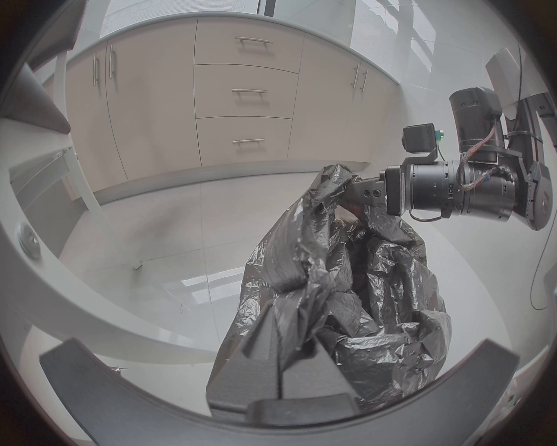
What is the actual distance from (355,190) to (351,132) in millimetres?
955

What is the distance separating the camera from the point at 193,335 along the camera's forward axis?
265 millimetres

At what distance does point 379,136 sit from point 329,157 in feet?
1.673

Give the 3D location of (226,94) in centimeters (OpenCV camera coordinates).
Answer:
(-21.5, -53.2, 48.1)

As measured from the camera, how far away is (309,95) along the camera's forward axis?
0.593 meters

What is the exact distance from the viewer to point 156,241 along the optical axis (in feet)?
1.457

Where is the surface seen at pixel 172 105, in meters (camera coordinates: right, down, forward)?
(-0.421, -0.471, 0.422)

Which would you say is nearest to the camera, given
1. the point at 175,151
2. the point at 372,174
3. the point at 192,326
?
the point at 192,326

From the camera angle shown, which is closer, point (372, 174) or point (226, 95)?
point (226, 95)

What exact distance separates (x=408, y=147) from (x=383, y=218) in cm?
9.1

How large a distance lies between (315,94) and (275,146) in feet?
1.129

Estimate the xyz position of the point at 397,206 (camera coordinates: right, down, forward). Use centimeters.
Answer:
(12.3, -1.8, 12.9)

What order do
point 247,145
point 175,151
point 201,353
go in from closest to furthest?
point 201,353 → point 175,151 → point 247,145

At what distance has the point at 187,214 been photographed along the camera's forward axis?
564 millimetres

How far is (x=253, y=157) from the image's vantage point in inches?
28.72

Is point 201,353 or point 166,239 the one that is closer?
point 201,353

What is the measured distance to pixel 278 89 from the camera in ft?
1.753

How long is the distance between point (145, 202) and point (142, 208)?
0.169ft

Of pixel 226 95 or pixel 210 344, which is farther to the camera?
pixel 226 95

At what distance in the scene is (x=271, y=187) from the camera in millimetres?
782

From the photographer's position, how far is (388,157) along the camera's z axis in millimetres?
937

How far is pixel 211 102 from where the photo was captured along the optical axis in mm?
481

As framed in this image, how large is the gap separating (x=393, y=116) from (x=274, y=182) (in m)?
1.034
